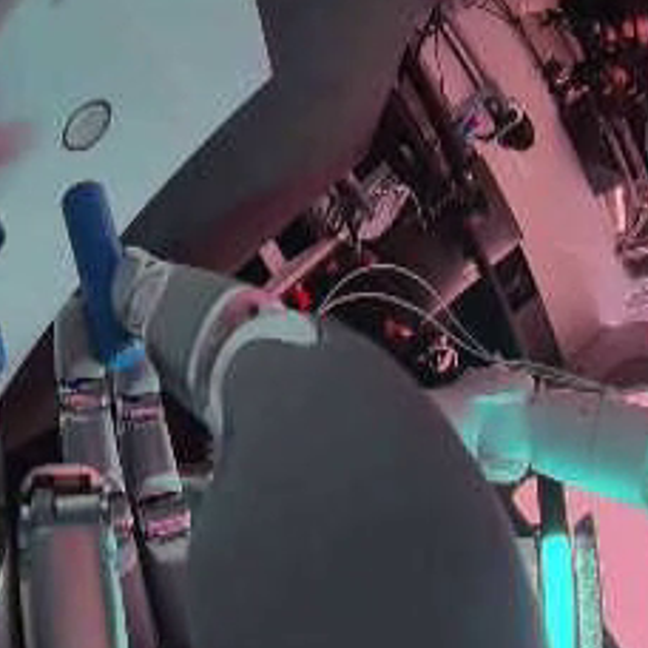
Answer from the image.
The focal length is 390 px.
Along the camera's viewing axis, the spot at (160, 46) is 14 cm out.
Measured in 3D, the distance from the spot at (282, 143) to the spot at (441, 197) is 35 cm.
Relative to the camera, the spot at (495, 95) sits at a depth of 139 cm.
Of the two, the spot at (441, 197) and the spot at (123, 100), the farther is the spot at (441, 197).
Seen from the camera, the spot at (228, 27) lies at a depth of 16 cm.
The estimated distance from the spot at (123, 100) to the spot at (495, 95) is 160 cm.
